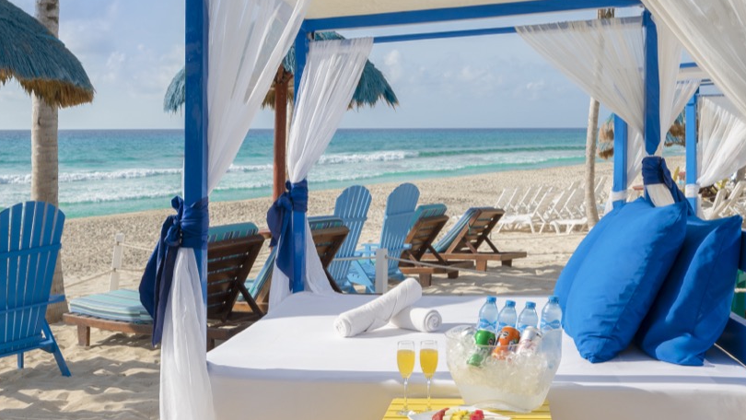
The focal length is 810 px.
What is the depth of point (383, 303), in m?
3.578
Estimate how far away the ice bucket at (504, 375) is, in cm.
251.8
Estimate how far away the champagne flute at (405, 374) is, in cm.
259.2
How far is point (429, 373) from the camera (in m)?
2.588
